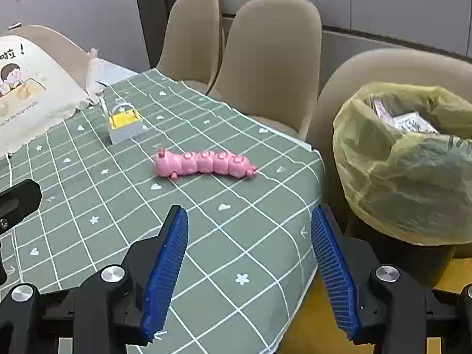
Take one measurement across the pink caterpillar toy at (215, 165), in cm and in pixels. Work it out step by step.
Actual size ≈ 14.3 cm
Edge pixels: (153, 163), (256, 167)
Size in the image = √((256 − 153)² + (167 − 163)²) = 103 px
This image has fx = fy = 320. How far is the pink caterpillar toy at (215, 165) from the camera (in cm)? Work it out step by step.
Depth = focal length × actual size / size in the image = 320 × 14.3 / 103 = 44.4 cm
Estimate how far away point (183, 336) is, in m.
0.25
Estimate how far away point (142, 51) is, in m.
2.30
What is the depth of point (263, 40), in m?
1.11
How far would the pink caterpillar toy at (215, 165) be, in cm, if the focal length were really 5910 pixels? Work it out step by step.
Depth = focal length × actual size / size in the image = 5910 × 14.3 / 103 = 820.5 cm
